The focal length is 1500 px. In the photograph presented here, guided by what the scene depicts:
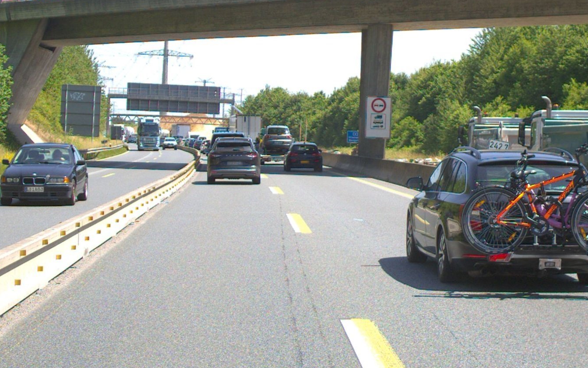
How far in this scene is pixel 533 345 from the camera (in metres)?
11.4

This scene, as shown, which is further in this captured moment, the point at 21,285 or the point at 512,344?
the point at 21,285

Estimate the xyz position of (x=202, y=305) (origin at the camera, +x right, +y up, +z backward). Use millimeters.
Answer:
(-830, -1094, -13672)

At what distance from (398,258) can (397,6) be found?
54.4 metres

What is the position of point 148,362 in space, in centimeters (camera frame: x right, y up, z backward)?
(-99, -120, -1021)

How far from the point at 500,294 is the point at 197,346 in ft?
15.9

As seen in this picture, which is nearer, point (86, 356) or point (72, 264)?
point (86, 356)

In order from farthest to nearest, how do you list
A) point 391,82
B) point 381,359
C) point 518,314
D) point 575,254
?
point 391,82 → point 575,254 → point 518,314 → point 381,359

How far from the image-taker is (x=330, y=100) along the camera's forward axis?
7156cm

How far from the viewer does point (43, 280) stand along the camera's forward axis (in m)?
14.5

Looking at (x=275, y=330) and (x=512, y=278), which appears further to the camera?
(x=512, y=278)

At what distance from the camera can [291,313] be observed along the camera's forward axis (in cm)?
1316

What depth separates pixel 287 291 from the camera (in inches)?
597

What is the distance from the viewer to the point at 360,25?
7770 centimetres

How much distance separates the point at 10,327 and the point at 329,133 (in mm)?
60496

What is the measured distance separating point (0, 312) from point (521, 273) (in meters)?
5.13

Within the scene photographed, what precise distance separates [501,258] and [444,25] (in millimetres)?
61690

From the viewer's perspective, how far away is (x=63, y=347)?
1091 centimetres

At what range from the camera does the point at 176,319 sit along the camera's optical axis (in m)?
12.6

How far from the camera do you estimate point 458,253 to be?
1590 cm

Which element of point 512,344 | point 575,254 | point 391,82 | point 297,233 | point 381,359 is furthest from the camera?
point 391,82

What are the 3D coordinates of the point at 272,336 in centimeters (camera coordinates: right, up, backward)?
(-17, -115, -1147)

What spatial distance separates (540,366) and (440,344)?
1201mm
